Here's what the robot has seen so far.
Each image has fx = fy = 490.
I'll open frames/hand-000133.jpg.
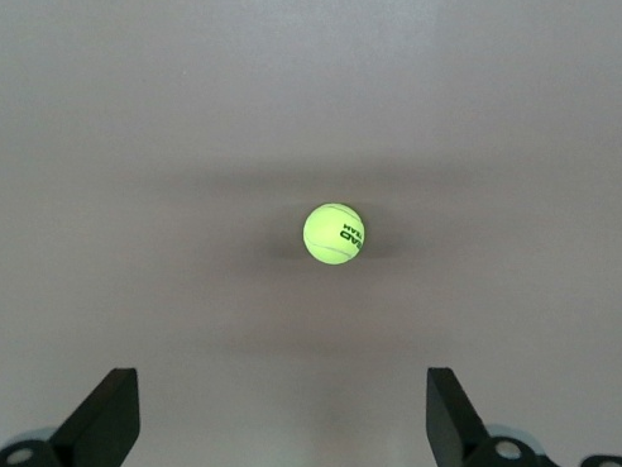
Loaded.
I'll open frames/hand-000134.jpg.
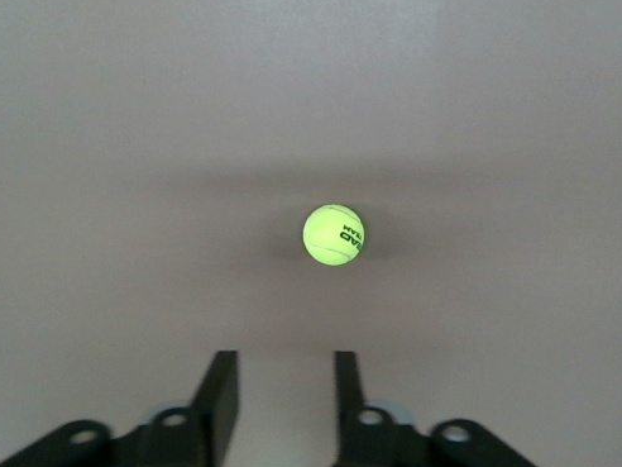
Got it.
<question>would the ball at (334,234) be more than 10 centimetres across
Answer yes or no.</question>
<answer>No.</answer>
